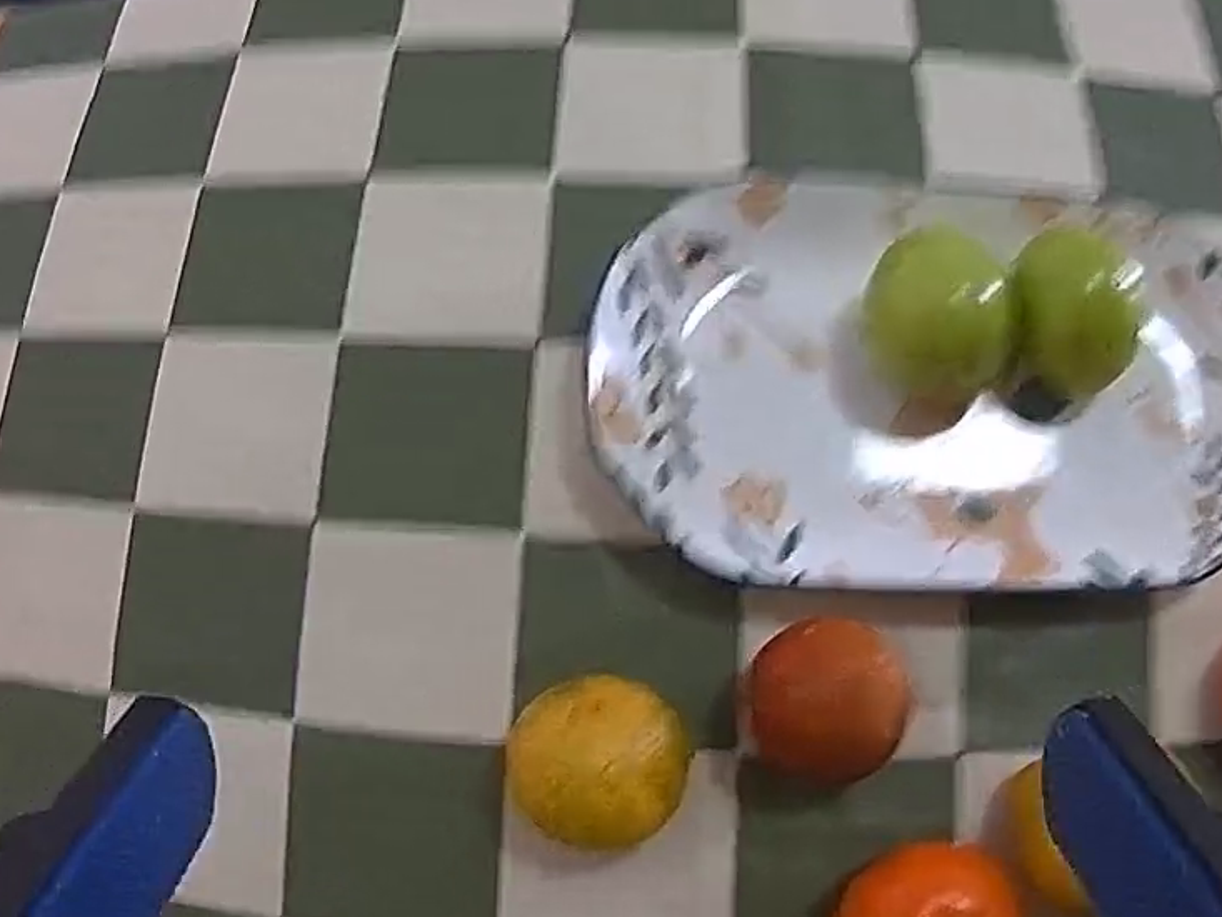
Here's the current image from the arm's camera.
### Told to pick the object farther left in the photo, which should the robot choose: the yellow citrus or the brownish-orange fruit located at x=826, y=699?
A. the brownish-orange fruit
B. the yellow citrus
B

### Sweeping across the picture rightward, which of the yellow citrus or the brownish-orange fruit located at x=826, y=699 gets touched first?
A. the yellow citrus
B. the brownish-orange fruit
A

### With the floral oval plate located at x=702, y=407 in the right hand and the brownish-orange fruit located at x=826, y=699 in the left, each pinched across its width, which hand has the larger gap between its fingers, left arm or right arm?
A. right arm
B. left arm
A

